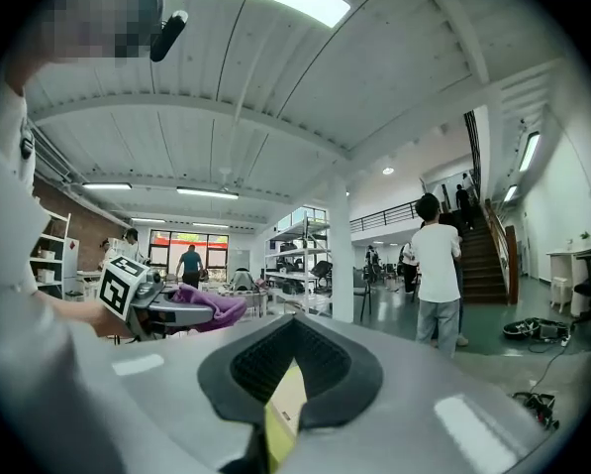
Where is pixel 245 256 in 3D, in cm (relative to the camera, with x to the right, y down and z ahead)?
(-186.6, 71.1, 533.3)

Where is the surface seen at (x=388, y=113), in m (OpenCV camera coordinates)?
(1.081, -1.444, 1.293)

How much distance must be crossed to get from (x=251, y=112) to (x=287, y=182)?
1.697 metres

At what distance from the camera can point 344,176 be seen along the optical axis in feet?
7.429

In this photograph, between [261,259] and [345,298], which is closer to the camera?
[345,298]

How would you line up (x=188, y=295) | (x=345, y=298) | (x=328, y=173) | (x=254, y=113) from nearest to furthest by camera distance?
(x=188, y=295), (x=254, y=113), (x=345, y=298), (x=328, y=173)

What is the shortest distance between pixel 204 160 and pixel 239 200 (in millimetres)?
1662

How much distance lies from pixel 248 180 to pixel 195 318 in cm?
304.3

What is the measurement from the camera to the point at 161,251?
4.611m

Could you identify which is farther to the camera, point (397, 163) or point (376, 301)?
point (397, 163)

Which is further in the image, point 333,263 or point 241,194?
point 241,194

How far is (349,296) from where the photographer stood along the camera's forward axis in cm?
202.5

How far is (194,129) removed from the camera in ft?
4.781

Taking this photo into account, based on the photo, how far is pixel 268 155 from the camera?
2147 millimetres

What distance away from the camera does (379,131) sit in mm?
1565

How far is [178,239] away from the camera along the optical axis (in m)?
4.801

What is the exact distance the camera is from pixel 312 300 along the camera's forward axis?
226.2cm

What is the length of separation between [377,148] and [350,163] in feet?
1.515

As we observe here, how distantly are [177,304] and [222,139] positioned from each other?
2256 millimetres

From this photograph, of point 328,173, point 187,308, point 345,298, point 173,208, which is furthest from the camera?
point 173,208

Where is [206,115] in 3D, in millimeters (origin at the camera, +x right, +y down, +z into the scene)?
(-899, -1236, 1145)

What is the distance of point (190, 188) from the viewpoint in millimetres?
2301

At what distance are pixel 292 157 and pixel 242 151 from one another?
0.780m
